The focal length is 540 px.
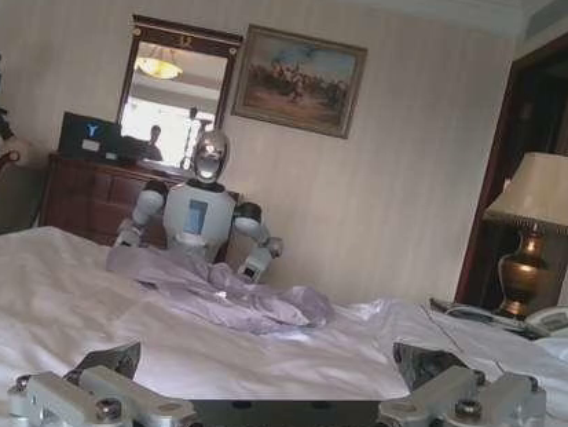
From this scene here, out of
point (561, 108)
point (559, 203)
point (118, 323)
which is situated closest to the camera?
point (118, 323)

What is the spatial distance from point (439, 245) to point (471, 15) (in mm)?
1542

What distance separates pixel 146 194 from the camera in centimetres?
223.1

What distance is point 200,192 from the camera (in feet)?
7.24

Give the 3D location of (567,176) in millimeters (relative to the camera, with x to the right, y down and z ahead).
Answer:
(1176, -151, 2333)

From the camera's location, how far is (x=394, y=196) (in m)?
3.72

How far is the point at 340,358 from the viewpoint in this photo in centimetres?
102.6

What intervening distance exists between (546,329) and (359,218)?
1761 millimetres

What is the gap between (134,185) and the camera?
10.417 ft

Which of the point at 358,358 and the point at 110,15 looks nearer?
the point at 358,358

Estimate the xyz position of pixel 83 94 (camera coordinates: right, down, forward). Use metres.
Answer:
(-1.378, -0.818, 3.617)

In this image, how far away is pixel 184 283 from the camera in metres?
1.28

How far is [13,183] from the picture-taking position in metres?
2.92

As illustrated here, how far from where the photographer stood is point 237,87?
3.65 meters

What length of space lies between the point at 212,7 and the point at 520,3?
2.03 m

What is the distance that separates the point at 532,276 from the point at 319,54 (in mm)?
2032

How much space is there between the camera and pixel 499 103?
3717 mm

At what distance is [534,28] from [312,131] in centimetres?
150.6

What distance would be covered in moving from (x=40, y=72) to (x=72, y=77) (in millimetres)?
225

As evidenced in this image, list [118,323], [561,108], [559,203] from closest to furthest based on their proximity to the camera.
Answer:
[118,323]
[559,203]
[561,108]

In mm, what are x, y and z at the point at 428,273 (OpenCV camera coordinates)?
(976, 409, 3738)

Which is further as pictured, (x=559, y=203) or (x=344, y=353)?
(x=559, y=203)

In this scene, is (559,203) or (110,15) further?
(110,15)
